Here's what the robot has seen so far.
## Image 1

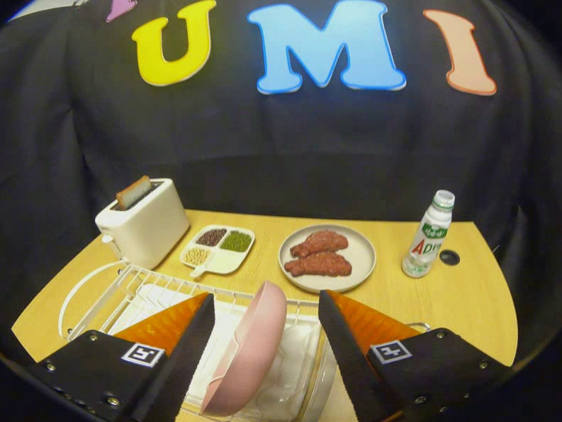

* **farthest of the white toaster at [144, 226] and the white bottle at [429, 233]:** white toaster
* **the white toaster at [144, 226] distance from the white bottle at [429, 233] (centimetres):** 57
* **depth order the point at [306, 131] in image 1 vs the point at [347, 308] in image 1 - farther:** point at [306, 131] in image 1
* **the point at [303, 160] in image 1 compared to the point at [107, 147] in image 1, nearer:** point at [303, 160] in image 1
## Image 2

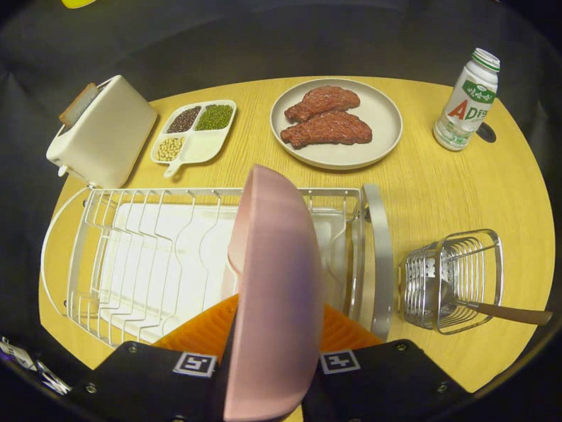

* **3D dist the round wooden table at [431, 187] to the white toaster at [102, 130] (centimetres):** 54
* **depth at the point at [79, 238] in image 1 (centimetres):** 73
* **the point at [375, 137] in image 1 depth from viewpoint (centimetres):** 50
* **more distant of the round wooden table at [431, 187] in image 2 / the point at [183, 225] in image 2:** point at [183, 225] in image 2
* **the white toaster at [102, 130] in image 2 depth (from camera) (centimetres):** 30
